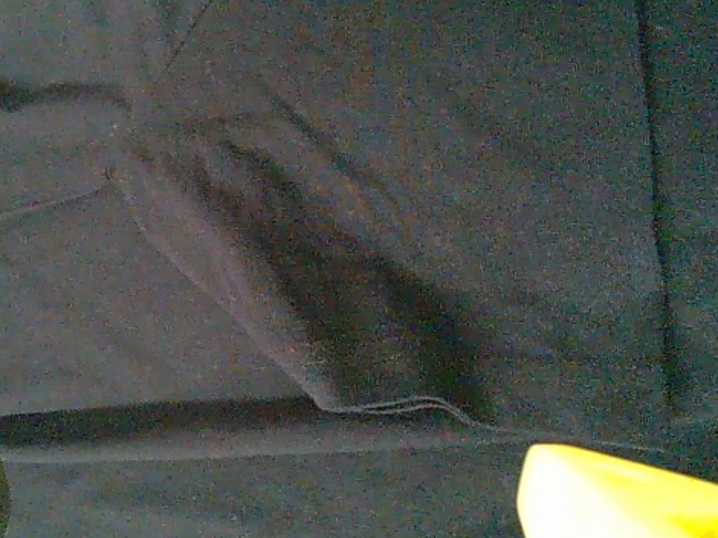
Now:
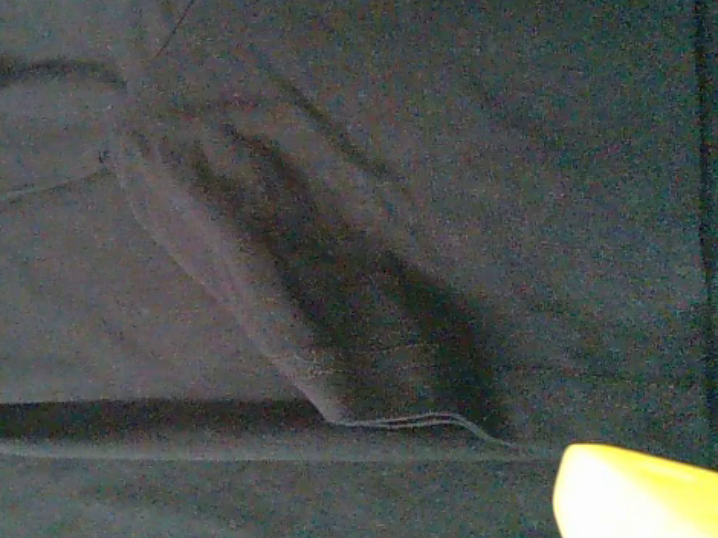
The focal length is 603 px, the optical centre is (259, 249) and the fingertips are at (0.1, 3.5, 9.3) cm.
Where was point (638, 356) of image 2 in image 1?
[603, 341]
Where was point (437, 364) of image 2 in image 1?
[421, 353]
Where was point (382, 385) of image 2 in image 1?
[371, 374]
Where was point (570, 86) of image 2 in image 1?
[534, 92]
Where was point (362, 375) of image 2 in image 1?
[352, 364]
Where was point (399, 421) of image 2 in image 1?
[387, 406]
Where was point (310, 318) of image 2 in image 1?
[304, 314]
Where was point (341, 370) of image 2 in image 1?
[333, 360]
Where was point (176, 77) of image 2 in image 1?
[177, 97]
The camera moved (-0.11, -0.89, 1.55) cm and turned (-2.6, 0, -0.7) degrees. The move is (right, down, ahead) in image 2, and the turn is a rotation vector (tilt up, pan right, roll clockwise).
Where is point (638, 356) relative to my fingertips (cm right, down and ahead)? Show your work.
Match in image 1: (603, 341)
Lens distortion: small
With the camera's turn undone = (603, 341) rotated by (2.6, 0, 0.7) degrees = (600, 317)
Shift in y = 317 - 356 = -39 px
Pixels from centre = 317 - 249 = 68 px
Depth = (focal length × move down - pixels from centre × move ahead) / shift = (603 × (-0.89) - 68 × 1.55) / (-39) = (-536.67 - 105.4) / (-39) = -642.07 / (-39) = 16.5 cm
Right of the camera = (x - centre x) × depth / focal length = (638 - 259) × 16.5 / 603 = 10.4 cm
Down from the camera = (y - centre y) × depth / focal length = (356 - 249) × 16.5 / 603 = 2.9 cm
From the fingertips = (right, down, depth) - fingertips = (10.4, 2.9, 16.5) - (0.1, 3.5, 9.3) = (10.3, -0.6, 7.2) cm
Would the fingertips close on that exact spot? no
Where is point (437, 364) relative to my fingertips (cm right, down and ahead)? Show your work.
Match in image 1: (421, 353)
Lens distortion: small
With the camera's turn undone = (421, 353) rotated by (2.6, 0, 0.7) degrees = (419, 327)
Shift in y = 327 - 364 = -37 px
Pixels from centre = 327 - 249 = 78 px
Depth = (focal length × move down - pixels from centre × move ahead) / shift = (603 × (-0.89) - 78 × 1.55) / (-37) = (-536.67 - 120.9) / (-37) = -657.57 / (-37) = 17.8 cm
Right of the camera = (x - centre x) × depth / focal length = (437 - 259) × 17.8 / 603 = 5.3 cm
Down from the camera = (y - centre y) × depth / focal length = (364 - 249) × 17.8 / 603 = 3.4 cm
From the fingertips = (right, down, depth) - fingertips = (5.3, 3.4, 17.8) - (0.1, 3.5, 9.3) = (5.2, -0.1, 8.5) cm
Would the fingertips close on that exact spot? no
